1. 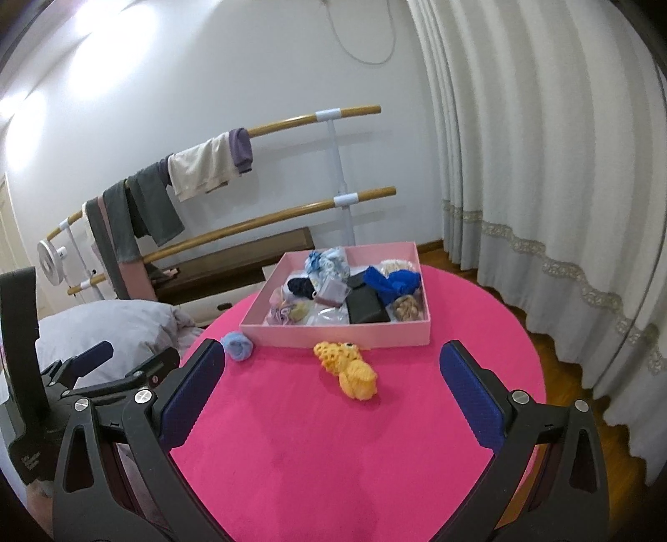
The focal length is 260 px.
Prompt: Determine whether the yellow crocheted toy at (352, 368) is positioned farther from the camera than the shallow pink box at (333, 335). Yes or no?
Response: no

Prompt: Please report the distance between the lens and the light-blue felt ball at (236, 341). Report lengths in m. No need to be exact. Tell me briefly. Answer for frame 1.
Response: Roughly 0.36 m.

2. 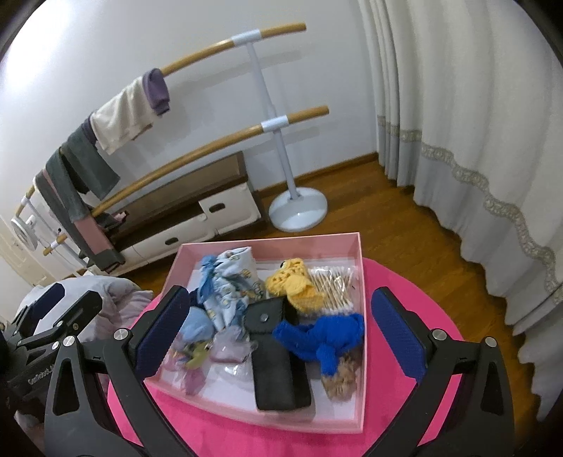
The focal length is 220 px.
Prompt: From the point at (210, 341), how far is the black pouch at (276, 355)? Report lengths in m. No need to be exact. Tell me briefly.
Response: Best guess: 0.10 m.

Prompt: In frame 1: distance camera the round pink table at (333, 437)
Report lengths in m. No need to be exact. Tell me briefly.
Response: Estimated at 0.25 m.

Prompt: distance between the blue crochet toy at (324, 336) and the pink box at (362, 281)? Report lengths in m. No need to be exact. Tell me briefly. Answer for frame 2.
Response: roughly 0.08 m

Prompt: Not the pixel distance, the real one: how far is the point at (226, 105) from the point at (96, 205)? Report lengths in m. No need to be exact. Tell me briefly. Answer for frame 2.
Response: Looks like 1.13 m.

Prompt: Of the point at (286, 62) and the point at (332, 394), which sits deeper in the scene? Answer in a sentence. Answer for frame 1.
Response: The point at (286, 62) is farther.

